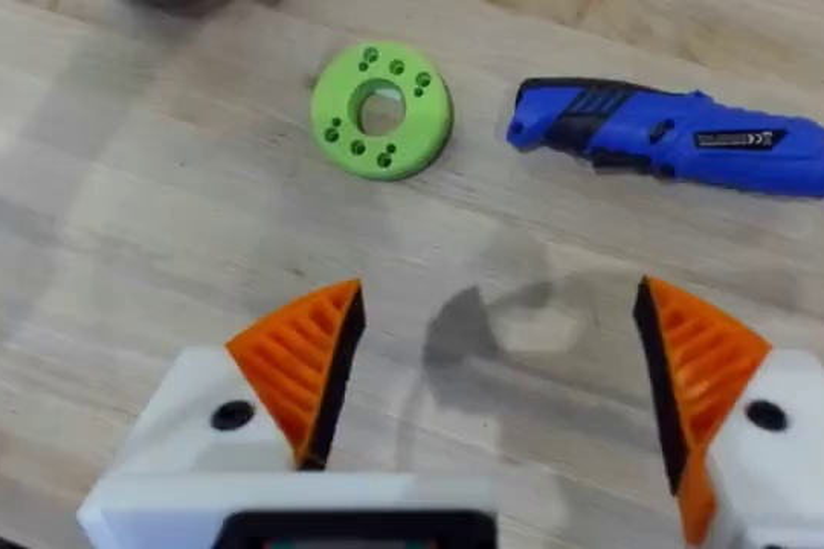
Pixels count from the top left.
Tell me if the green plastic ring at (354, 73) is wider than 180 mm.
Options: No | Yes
No
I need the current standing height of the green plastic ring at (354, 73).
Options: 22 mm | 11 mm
22 mm
